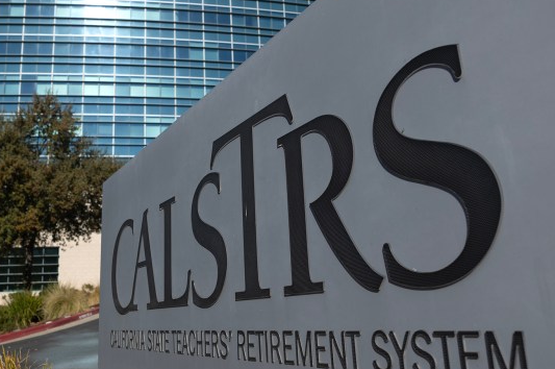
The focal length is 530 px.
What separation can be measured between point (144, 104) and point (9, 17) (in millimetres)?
18016

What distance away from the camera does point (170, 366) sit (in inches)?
207

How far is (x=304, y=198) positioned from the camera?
3.64 metres

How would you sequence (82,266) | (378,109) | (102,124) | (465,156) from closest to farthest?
1. (465,156)
2. (378,109)
3. (82,266)
4. (102,124)

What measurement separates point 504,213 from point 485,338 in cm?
57

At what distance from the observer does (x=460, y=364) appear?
254cm

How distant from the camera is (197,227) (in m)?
4.96

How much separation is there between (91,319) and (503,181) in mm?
18492

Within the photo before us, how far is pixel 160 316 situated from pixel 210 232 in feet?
4.60

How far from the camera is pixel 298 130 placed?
12.3ft

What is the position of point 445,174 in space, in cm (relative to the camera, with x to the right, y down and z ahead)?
(81, -5, 268)

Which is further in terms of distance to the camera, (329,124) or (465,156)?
(329,124)

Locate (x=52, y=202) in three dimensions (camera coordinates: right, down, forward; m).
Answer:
(-9.63, 0.78, 21.92)

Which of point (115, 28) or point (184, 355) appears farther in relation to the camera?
point (115, 28)

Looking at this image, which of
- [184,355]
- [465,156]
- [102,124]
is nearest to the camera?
[465,156]

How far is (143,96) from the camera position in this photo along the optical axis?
58934 millimetres

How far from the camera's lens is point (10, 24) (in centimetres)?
5701

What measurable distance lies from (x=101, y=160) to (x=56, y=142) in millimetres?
2268

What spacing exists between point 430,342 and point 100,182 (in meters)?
23.3

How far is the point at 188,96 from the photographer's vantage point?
198 feet

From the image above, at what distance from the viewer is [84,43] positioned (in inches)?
2286

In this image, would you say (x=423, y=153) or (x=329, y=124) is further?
(x=329, y=124)

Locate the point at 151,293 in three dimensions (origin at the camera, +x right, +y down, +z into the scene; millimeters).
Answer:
(-1407, 1216, 5807)
